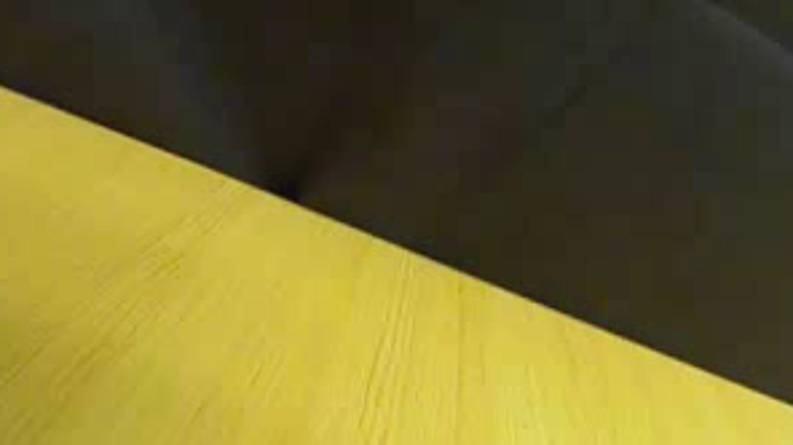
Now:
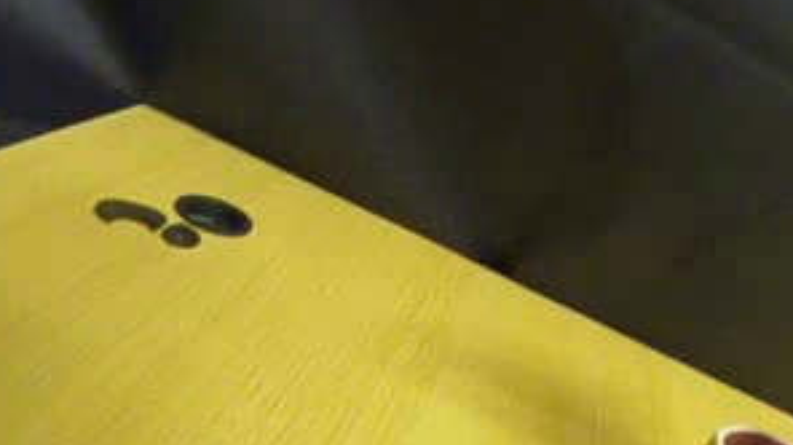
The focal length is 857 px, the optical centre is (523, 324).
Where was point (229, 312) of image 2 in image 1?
out of view
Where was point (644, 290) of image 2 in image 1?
[452, 207]
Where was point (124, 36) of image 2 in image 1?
out of view
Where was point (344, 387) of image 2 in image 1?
[43, 312]
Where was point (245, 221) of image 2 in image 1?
out of view
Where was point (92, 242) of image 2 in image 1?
out of view
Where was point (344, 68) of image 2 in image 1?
out of view
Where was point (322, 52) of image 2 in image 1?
out of view
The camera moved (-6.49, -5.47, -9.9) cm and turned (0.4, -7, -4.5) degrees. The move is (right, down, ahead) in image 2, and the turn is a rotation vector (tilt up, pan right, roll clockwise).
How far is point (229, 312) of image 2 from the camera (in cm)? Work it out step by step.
In image 1: out of view, so can't triangulate
Depth ≈ 44.4 cm
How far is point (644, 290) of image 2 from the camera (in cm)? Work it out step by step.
In image 1: (452, 207)
Lens distortion: too large to triangulate
Depth ≈ 65.6 cm
